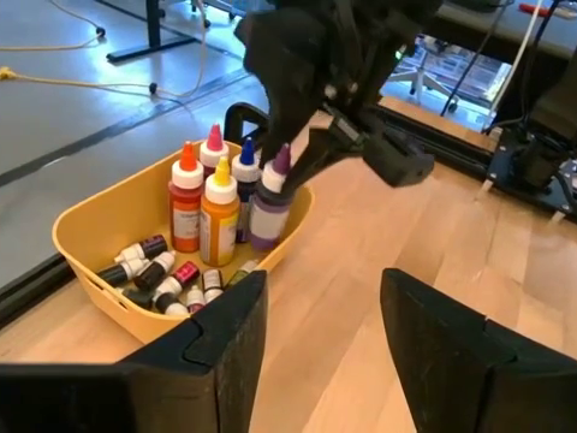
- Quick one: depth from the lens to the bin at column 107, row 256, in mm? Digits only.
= 362
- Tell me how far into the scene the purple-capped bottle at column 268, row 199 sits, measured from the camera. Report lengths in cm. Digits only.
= 34.0
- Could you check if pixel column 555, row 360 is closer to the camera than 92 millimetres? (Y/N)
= Y
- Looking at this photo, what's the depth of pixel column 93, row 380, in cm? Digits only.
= 3.4
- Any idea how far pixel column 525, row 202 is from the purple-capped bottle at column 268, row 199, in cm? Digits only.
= 45.3
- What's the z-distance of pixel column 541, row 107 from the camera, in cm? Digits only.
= 51.3
